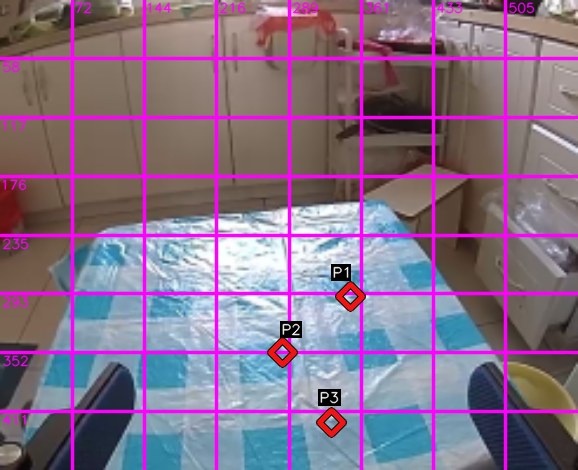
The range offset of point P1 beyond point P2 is 7.5cm.
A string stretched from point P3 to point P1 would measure 18.8cm.
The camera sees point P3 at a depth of 34.9cm.
